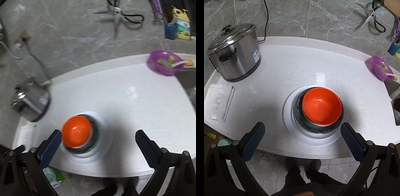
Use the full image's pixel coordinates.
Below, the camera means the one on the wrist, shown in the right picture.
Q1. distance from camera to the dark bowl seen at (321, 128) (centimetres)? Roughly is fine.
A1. 22 cm

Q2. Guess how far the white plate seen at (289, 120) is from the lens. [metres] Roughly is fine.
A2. 0.28 m

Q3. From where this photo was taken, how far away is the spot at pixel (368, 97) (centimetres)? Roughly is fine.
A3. 36 cm

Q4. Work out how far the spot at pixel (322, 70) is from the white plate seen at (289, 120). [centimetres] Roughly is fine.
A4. 28 cm

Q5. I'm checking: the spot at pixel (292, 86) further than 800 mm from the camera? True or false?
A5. false

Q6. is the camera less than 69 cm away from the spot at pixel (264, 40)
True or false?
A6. true

